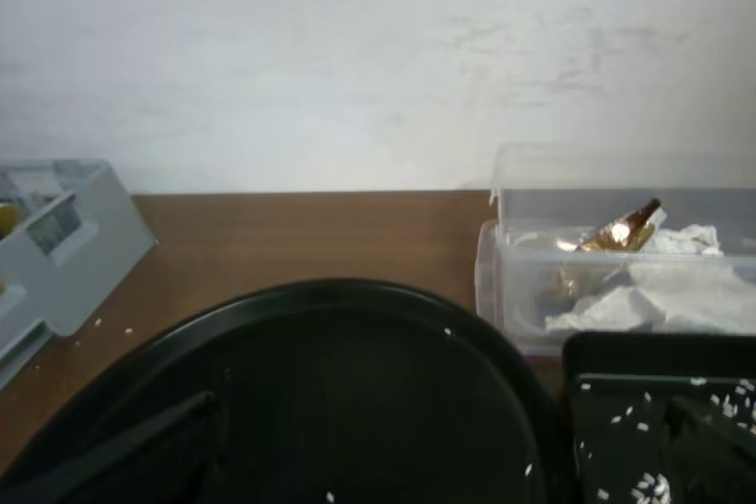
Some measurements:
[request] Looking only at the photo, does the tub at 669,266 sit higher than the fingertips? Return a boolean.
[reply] True.
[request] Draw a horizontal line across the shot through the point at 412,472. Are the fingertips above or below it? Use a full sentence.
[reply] The fingertips appear above the point at 412,472 in the shot.
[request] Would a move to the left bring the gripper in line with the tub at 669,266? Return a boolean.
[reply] false
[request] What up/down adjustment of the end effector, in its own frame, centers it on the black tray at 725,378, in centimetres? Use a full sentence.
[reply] The gripper's vertical error to the black tray at 725,378, expressed in its own frame, is 16.4 cm down.
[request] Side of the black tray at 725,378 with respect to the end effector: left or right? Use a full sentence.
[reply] To bring the tool in line with the black tray at 725,378, nudge it right.
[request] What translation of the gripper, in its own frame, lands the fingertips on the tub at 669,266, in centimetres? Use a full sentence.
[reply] The TCP reaches the tub at 669,266 after a tool-frame translation of 15.9 cm right, 7.1 cm down and 21.3 cm forward.
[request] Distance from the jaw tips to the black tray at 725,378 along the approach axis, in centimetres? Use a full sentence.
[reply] In the gripper's forward direction, the gap from the tips to the black tray at 725,378 measures 20.6 cm.
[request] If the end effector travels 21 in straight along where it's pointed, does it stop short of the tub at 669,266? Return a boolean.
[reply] false
